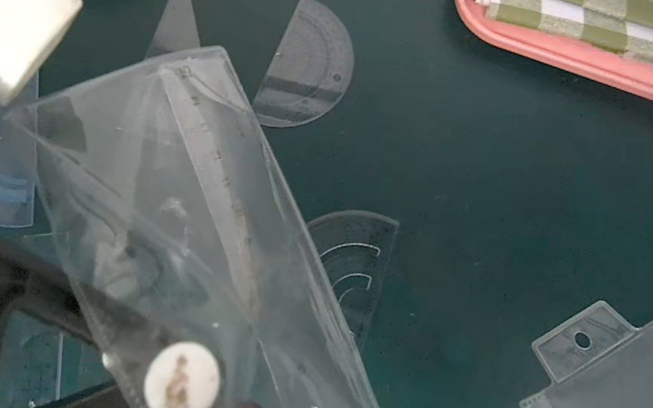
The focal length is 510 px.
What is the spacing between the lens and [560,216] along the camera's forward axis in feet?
1.00

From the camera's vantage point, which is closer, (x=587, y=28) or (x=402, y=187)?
(x=402, y=187)

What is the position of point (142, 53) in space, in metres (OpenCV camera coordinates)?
(-0.117, -0.090, 0.302)

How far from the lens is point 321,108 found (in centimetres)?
30.5

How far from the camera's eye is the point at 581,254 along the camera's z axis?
299mm

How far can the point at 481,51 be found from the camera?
0.33 m

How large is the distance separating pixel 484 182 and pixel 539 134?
44 millimetres

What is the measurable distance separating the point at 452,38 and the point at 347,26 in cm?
6.4

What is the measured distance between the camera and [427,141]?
307 mm

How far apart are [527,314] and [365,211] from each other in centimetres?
9.1

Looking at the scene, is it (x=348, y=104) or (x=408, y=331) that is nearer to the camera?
(x=408, y=331)

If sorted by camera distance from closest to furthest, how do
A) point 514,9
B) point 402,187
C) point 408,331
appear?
point 408,331 → point 402,187 → point 514,9

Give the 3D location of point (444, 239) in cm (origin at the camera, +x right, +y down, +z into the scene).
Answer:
(6.0, 1.6, 29.3)

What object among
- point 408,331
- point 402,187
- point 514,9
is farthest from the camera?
point 514,9

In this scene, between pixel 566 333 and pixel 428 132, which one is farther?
pixel 428 132

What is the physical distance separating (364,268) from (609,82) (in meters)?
0.17

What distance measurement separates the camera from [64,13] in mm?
125

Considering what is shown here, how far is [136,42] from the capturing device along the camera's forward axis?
0.997 ft

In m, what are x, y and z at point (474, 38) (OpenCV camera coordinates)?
(0.089, -0.098, 0.331)

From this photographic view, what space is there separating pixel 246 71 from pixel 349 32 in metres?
0.07

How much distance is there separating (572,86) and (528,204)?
0.255 feet

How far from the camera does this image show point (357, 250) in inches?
11.24

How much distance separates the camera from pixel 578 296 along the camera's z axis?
293 mm
